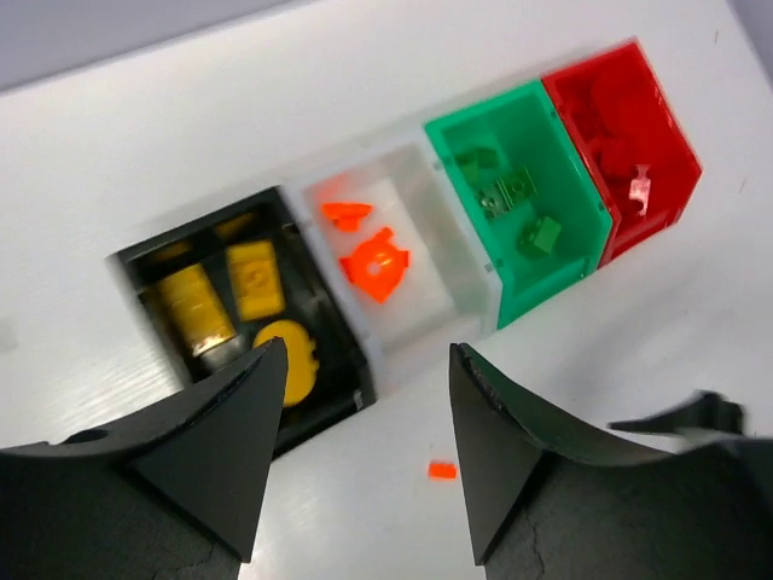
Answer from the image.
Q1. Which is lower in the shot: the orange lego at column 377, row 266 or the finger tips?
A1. The finger tips.

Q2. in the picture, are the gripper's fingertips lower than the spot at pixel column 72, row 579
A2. No.

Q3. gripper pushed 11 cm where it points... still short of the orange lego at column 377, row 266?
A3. Yes.

